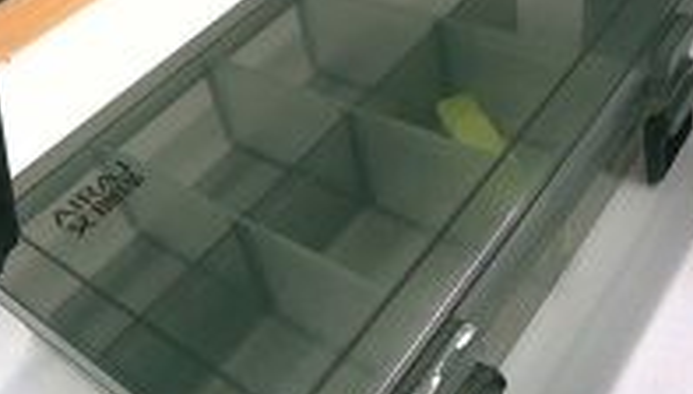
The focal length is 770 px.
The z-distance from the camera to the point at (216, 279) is 18 cm.
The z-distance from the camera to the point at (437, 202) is 22 cm.
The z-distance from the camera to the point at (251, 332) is 16 cm.
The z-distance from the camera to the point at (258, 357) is 16 cm.
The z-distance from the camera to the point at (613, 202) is 24 cm.
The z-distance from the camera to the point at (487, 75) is 24 cm.
